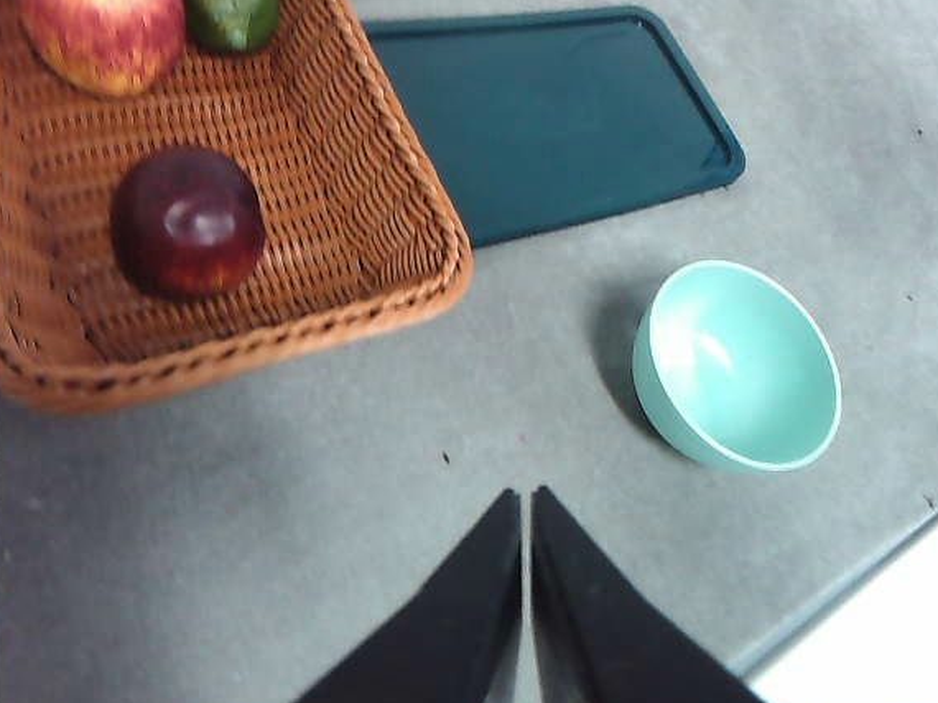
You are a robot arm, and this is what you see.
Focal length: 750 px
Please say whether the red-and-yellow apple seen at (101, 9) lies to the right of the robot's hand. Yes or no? No
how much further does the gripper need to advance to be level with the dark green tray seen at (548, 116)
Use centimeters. Something like 41.5cm.
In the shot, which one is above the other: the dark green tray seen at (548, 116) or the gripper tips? In the shot, the dark green tray seen at (548, 116) is above the gripper tips.
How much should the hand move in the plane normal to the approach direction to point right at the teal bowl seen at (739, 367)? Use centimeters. Shift 12.9cm right and 11.2cm down.
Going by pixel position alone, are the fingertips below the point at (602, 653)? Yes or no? No.
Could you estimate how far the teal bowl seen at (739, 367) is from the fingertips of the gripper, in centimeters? Roughly 36.1cm.
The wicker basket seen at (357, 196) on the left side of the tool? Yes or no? Yes
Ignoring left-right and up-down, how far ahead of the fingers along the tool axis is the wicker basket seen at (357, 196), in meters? Roughly 0.281m ahead of the tips.
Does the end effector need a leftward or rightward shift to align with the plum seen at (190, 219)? Looks like left.
